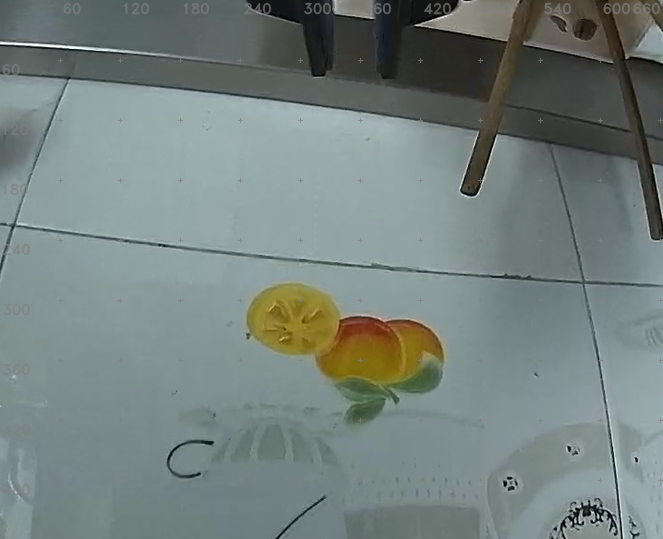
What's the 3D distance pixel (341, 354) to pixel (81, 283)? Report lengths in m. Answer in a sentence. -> A straight line from pixel (341, 354) to pixel (81, 283) would be 0.134m long.
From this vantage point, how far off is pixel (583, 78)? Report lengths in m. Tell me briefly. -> By my estimate, pixel (583, 78) is 0.370m from the camera.
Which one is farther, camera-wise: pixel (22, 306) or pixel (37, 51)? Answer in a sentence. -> Between pixel (22, 306) and pixel (37, 51), the greater distance from the camera belongs to pixel (37, 51).
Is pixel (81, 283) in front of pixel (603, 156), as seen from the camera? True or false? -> True
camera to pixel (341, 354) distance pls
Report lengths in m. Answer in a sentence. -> Seen from the camera, pixel (341, 354) lies at a depth of 0.272m.
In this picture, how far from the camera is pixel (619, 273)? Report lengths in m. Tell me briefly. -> By my estimate, pixel (619, 273) is 0.327m from the camera.
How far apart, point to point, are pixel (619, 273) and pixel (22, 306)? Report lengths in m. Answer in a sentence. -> The direct distance between pixel (619, 273) and pixel (22, 306) works out to 0.348m.
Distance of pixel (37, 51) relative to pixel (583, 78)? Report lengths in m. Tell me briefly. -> Pixel (37, 51) lies at a distance from pixel (583, 78) of about 0.383m.
